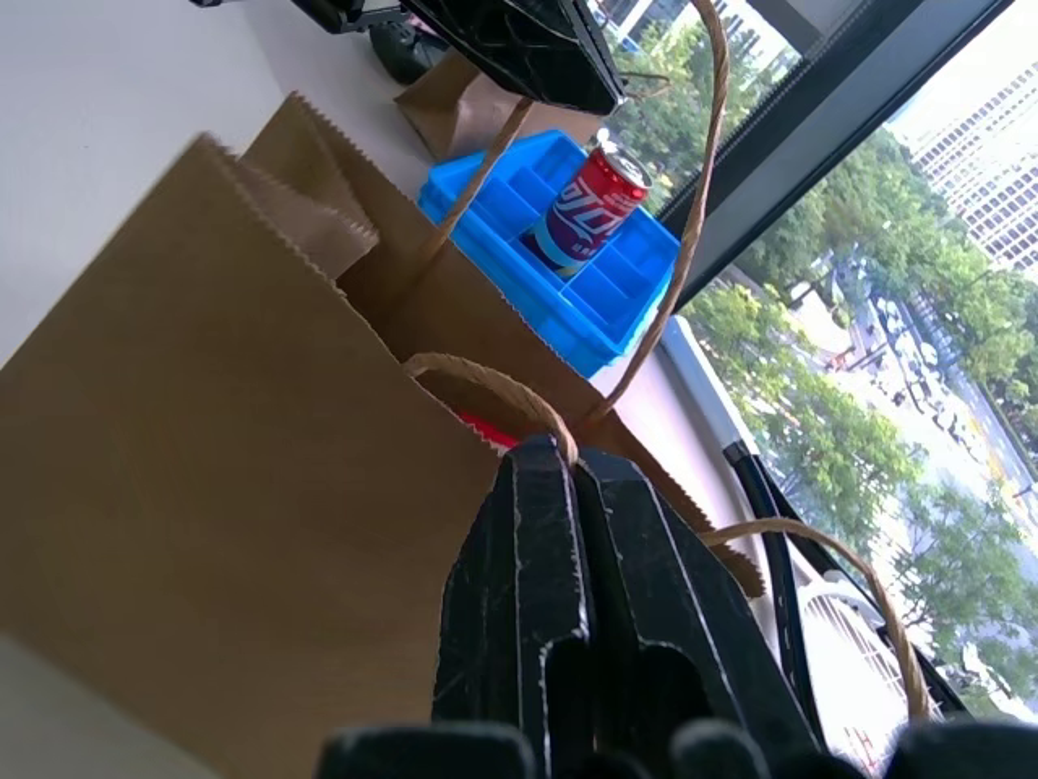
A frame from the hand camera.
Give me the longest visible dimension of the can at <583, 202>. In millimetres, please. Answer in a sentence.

The true length of the can at <583, 202>, not its pixel size, is 101 millimetres.

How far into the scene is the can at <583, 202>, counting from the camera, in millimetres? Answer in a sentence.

The distance between the lens and the can at <583, 202> is 479 millimetres.

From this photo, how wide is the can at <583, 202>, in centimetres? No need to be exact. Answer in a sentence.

The can at <583, 202> measures 5 centimetres across.

